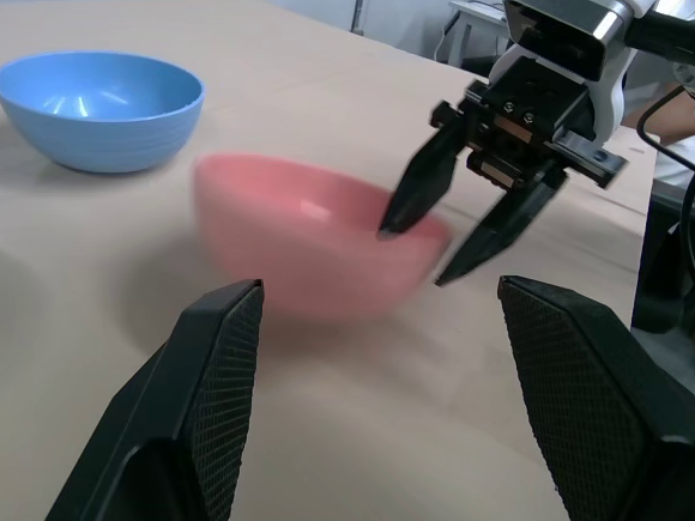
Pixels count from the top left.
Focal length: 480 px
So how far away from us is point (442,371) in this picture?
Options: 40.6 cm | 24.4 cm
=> 24.4 cm
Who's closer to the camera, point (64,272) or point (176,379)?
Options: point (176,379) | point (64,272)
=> point (176,379)
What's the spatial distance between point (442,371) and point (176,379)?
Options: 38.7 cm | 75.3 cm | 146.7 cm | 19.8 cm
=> 19.8 cm
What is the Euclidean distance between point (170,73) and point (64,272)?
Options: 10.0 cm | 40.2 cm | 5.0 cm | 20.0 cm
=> 20.0 cm
